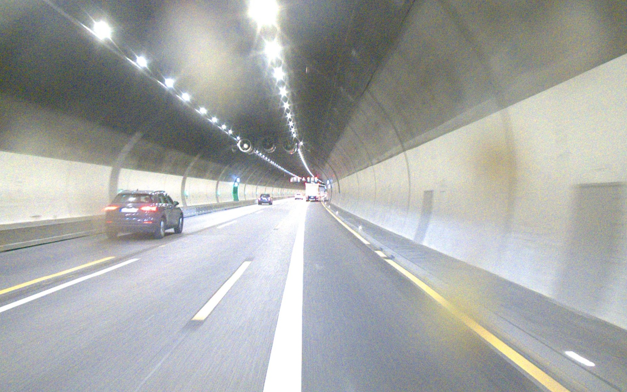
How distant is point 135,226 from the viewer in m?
16.2

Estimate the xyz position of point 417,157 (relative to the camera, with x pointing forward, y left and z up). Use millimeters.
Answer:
(18165, -3515, 1244)

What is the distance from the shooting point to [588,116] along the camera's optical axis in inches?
286

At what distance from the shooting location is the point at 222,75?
31771mm

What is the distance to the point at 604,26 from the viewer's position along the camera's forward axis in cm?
643

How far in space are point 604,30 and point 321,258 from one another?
8.32m

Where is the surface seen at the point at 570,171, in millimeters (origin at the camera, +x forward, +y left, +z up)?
(7873, -3762, 340)

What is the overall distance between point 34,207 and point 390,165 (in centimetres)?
1684

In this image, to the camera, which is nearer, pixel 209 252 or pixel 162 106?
pixel 209 252

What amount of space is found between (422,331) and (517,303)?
6.10 feet

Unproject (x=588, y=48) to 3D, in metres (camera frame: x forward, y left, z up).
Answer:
(6.86, -3.52, 1.80)

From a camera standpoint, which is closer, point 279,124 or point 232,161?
point 279,124

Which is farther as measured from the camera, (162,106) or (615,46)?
(162,106)

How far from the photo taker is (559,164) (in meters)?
8.24

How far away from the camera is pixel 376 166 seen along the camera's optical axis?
93.2 ft

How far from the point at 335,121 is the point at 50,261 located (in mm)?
22765

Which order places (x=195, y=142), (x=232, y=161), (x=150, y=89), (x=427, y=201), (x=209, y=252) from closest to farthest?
(x=209, y=252)
(x=427, y=201)
(x=150, y=89)
(x=195, y=142)
(x=232, y=161)

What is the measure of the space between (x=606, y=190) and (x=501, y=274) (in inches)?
127

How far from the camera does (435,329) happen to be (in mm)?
6371

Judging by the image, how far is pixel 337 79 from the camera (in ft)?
73.7

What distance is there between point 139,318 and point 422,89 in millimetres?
9999

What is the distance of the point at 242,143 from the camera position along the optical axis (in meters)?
63.2

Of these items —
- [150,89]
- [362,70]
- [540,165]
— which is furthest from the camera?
[150,89]
